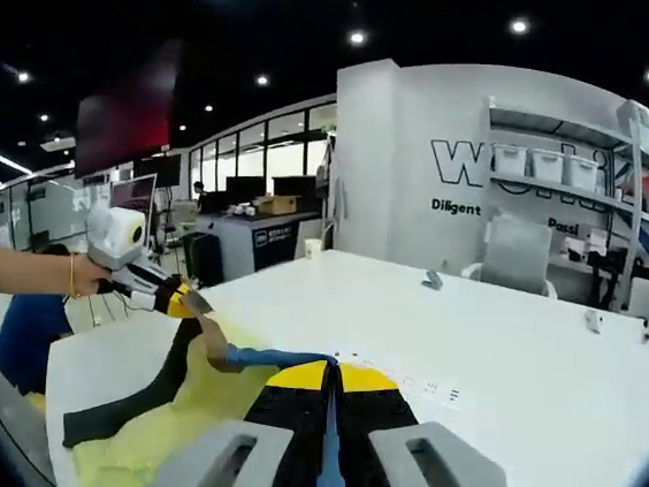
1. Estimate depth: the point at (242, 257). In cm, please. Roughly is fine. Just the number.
239
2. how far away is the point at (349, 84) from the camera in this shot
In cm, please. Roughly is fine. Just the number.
257
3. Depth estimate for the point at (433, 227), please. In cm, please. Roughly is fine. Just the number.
248
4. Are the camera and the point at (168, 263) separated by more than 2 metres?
Yes.
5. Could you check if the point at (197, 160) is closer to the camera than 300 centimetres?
No.
